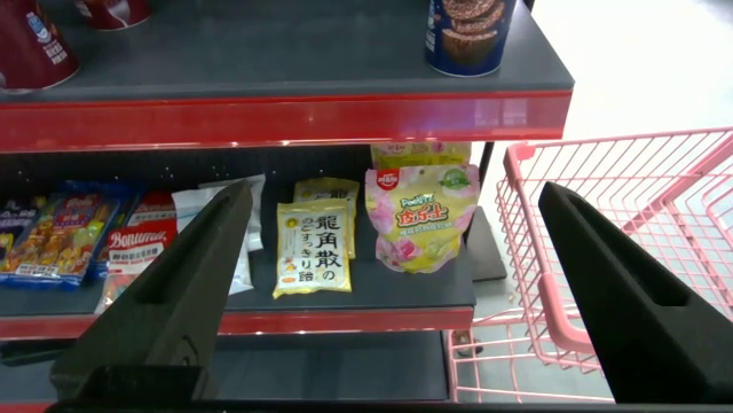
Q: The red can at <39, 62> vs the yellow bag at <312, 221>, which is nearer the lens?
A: red can
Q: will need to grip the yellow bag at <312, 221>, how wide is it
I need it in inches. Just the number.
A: 4.8
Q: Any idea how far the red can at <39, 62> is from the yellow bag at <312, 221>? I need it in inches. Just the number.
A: 18.2
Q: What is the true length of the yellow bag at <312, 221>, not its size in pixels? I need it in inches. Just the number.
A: 6.7
